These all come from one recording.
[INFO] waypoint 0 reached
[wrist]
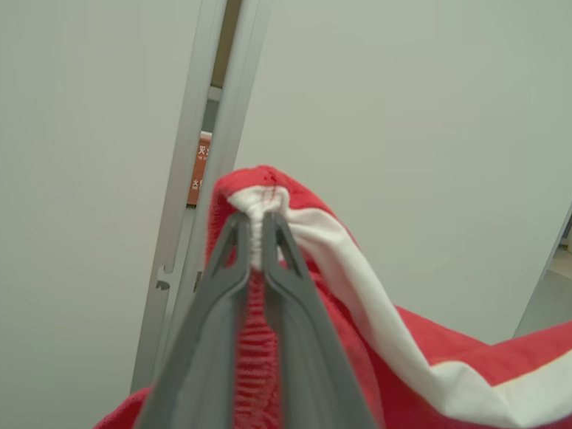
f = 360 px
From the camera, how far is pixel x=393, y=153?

About 63.4 cm

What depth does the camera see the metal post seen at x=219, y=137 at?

About 47.9 cm

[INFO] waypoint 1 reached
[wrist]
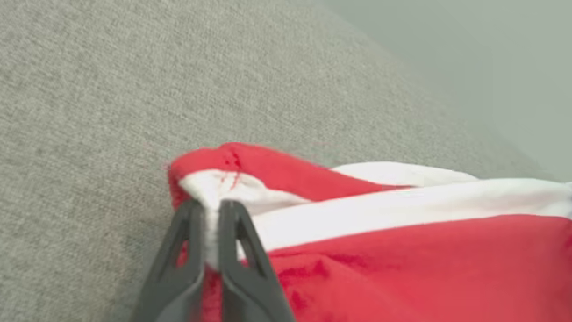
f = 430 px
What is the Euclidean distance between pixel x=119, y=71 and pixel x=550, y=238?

About 26.6 cm

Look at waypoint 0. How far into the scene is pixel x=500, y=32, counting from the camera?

About 67.0 cm

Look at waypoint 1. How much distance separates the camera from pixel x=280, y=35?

About 23.7 cm

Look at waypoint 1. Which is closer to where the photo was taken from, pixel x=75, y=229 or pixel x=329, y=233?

Pixel x=75, y=229

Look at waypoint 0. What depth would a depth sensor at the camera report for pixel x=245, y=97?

About 47.7 cm

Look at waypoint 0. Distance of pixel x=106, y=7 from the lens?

About 36.6 cm

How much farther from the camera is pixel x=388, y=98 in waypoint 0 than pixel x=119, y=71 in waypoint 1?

44.4 cm

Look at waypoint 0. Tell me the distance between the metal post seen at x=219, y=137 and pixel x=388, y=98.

About 29.0 cm

